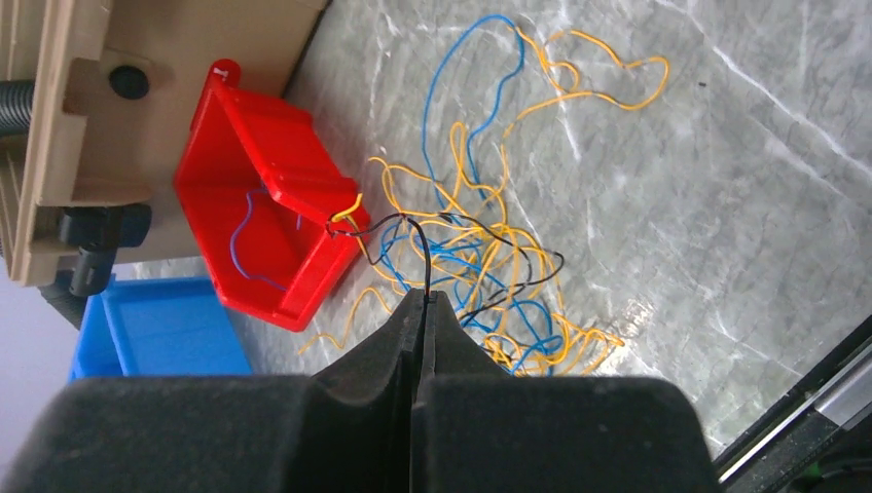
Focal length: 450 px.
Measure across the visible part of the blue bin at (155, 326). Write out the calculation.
Physical size ≈ 16.5 cm
Edge pixels: (82, 330), (231, 325)
Size in the image = √((231 − 82)² + (330 − 325)²) = 149 px
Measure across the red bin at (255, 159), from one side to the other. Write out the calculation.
Physical size ≈ 15.1 cm
Edge pixels: (209, 269), (311, 122)
Size in the image = √((311 − 209)² + (269 − 122)²) = 179 px
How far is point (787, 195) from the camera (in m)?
0.187
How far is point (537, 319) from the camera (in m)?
0.263
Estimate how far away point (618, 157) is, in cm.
23.1
